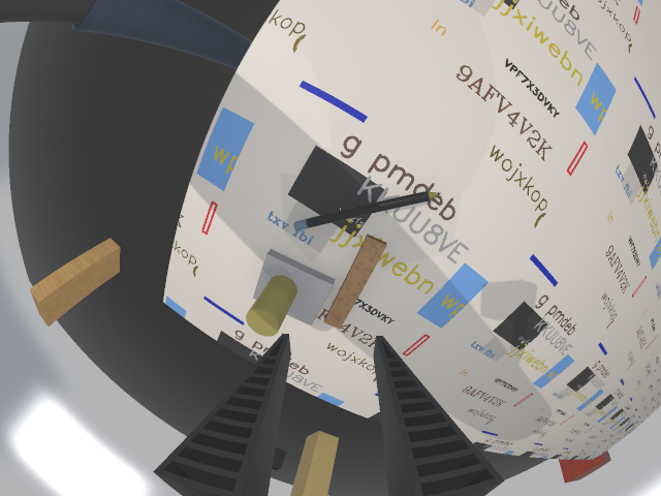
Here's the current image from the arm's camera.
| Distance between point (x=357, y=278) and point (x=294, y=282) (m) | 0.053 |
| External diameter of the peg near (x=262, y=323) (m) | 0.026 |
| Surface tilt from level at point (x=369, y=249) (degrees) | 1 |
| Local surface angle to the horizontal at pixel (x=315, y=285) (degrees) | 0 |
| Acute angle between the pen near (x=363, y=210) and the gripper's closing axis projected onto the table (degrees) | 18 |
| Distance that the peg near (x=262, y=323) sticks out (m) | 0.048 |
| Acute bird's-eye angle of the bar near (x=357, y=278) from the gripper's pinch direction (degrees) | 69 |
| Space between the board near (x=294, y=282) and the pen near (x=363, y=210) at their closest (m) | 0.029 |
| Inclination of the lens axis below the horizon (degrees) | 64 |
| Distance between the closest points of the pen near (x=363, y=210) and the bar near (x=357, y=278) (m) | 0.016 |
